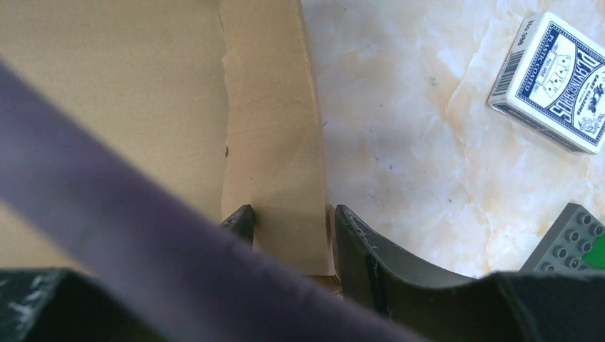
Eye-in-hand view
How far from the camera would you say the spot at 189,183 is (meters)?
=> 0.194 m from the camera.
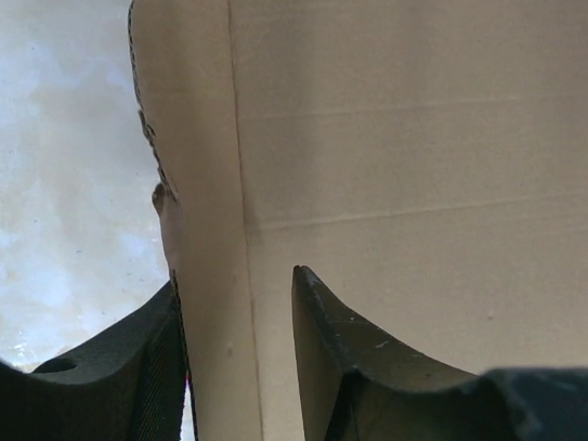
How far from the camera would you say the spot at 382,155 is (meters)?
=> 0.179 m from the camera.
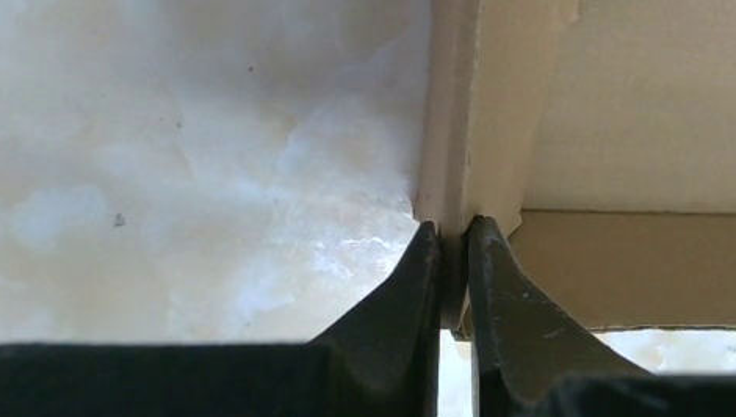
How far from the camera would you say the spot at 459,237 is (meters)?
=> 0.146 m from the camera.
